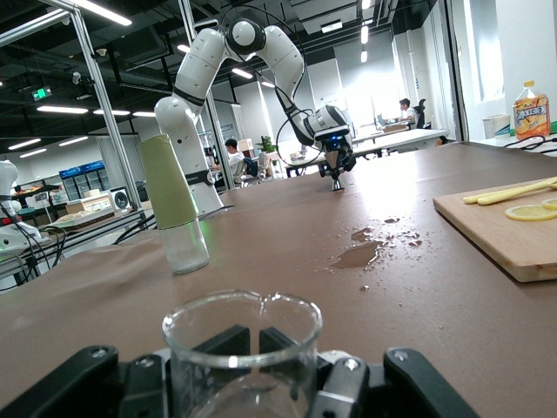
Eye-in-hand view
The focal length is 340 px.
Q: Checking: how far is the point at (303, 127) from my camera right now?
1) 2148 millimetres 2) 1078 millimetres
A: 2
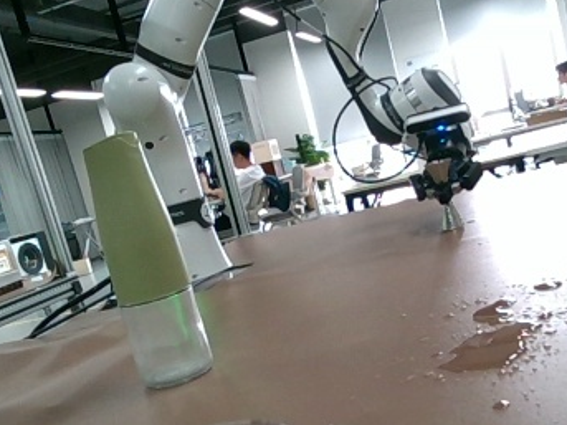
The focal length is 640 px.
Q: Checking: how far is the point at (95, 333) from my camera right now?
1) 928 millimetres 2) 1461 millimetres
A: 1
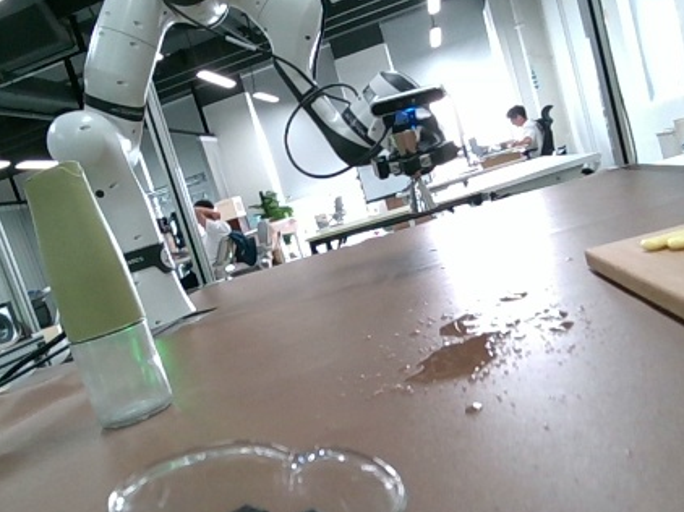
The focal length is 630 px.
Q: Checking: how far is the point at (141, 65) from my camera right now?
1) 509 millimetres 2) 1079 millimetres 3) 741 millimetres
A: 2
